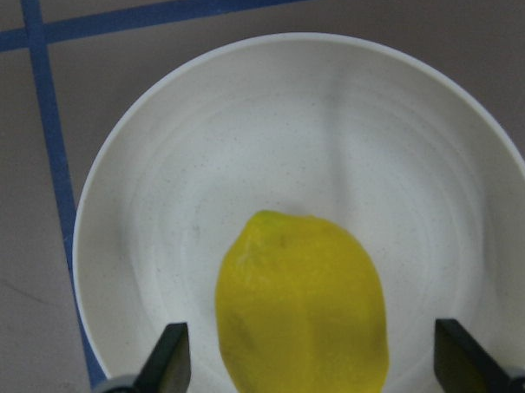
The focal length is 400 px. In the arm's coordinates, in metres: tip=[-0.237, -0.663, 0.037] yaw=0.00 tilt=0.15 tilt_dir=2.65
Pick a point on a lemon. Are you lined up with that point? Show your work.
Lemon: pixel (301, 310)
Spot straight below the gripper: (309, 330)
Gap right in the picture ≈ 0.000 m
Gap up in the picture ≈ 0.016 m
Picture right, in the arm's axes = (cos(yaw), sin(yaw)) = (cos(0.00), sin(0.00)) = (1.000, 0.000)
Picture up, in the arm's axes = (-sin(yaw), cos(yaw)) = (0.000, 1.000)
Move = gap right × picture right + gap up × picture up = 0.000 × (1.000, 0.000) + 0.016 × (0.000, 1.000) = (0.000, 0.016) m
New position = tip + move = (-0.237, -0.663) + (0.000, 0.016) = (-0.237, -0.647) m
Length of the move = √(0.000² + 0.016²) = 0.016 m
Lined up (within 0.02 m)? 0.016 < 0.02, so yes
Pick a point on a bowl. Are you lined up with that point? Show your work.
Bowl: pixel (334, 127)
Spot straight below the gripper: (309, 330)
Gap right in the picture ≈ 0.012 m
Gap up in the picture ≈ 0.082 m
Picture right, in the arm's axes = (cos(yaw), sin(yaw)) = (cos(0.00), sin(0.00)) = (1.000, 0.000)
Picture up, in the arm's axes = (-sin(yaw), cos(yaw)) = (0.000, 1.000)
Move = gap right × picture right + gap up × picture up = 0.012 × (1.000, 0.000) + 0.082 × (0.000, 1.000) = (0.012, 0.082) m
New position = tip + move = (-0.237, -0.663) + (0.012, 0.082) = (-0.225, -0.581) m
Length of the move = √(0.012² + 0.082²) = 0.083 m
Lined up (within 0.02 m)? 0.083 ≥ 0.02, so no
